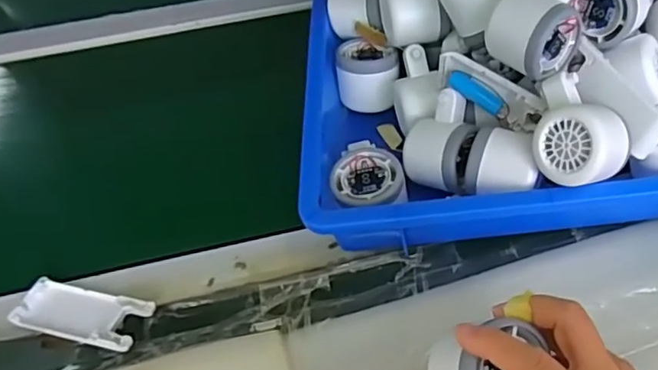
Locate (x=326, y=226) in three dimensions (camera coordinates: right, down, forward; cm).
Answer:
(0.2, 3.1, 42.5)

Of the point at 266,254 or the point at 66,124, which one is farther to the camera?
the point at 66,124

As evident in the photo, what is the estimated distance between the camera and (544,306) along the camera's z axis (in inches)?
11.72

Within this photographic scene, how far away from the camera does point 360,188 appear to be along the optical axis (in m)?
0.45

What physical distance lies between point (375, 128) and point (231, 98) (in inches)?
15.15

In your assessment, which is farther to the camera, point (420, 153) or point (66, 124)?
point (66, 124)

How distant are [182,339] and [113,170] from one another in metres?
0.38

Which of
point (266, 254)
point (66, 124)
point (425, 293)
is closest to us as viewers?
point (425, 293)

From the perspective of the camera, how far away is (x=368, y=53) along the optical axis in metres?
0.54

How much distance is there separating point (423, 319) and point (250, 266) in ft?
0.50

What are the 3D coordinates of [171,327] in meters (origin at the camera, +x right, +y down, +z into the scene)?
(-0.116, 0.112, 0.484)

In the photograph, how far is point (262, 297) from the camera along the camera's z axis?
18.61 inches

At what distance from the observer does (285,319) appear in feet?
1.50

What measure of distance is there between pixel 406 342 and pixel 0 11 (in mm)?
855

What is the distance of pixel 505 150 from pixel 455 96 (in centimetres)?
7.2

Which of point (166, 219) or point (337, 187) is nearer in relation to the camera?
point (337, 187)

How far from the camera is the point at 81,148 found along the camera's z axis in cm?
77.2

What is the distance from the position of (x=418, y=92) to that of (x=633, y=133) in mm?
186

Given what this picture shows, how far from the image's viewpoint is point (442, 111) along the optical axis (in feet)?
1.51

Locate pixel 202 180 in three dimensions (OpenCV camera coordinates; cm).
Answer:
(-16.4, -0.5, 84.8)

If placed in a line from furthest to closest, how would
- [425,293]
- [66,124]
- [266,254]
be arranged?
1. [66,124]
2. [266,254]
3. [425,293]

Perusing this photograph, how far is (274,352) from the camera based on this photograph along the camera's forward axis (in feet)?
1.43

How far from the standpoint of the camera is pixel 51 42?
28.84 inches
